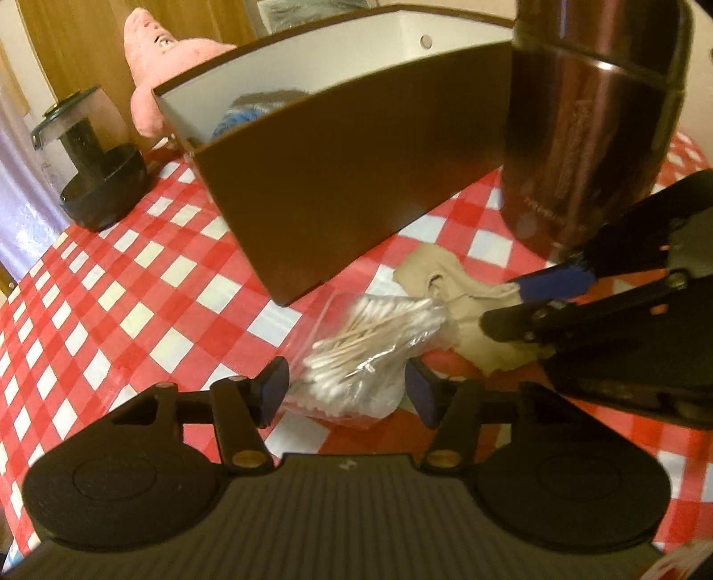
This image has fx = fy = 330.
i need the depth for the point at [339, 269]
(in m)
0.224 m.
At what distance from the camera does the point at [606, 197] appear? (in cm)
Its depth is about 14.2 cm.
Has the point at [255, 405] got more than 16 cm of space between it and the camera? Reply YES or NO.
NO
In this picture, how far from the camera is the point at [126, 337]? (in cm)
It's about 21.8 cm away.
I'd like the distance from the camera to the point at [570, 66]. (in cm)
It's about 10.5 cm away.
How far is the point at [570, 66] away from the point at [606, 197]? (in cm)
They're about 7.7 cm apart.
